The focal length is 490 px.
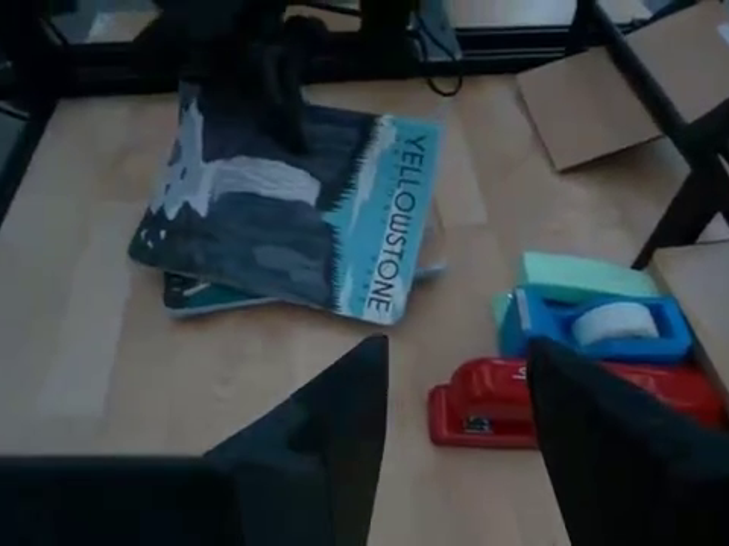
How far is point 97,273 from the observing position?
41.9 cm

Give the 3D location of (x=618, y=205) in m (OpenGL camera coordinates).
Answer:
(0.240, 0.064, -0.444)

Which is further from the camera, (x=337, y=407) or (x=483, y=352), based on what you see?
(x=483, y=352)

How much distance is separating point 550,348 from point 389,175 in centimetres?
31.3

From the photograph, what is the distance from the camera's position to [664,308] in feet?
1.03

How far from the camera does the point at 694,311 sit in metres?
0.32

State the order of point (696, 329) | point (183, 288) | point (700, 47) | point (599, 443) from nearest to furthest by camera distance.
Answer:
point (599, 443) → point (696, 329) → point (183, 288) → point (700, 47)

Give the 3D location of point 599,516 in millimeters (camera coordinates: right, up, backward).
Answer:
(35, -37, -71)

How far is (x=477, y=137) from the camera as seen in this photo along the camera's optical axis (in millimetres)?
507

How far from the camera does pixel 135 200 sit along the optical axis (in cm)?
46.7

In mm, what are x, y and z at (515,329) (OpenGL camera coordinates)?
(99, -37, -314)

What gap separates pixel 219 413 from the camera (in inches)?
13.46

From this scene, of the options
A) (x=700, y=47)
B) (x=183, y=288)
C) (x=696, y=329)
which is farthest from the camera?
(x=700, y=47)

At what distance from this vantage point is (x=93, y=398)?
35.3cm

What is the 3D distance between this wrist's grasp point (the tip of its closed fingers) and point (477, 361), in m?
0.19

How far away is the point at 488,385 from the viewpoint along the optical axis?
278 millimetres

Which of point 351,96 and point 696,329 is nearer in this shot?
point 696,329

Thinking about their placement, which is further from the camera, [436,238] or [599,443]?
[436,238]

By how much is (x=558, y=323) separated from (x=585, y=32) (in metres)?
0.39

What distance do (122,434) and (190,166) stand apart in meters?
0.20

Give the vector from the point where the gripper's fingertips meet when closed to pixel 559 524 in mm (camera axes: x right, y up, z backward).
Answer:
(97, -133, -179)

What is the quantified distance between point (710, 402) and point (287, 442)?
0.32 metres

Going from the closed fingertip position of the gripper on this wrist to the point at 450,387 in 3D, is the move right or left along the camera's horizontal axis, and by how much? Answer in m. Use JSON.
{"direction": "right", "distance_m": 0.033}

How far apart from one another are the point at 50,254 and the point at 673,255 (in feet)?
1.63

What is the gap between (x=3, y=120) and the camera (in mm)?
542

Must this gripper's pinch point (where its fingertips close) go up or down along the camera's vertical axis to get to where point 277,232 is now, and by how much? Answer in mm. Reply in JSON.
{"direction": "up", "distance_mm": 50}

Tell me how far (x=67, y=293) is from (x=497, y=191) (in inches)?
14.69
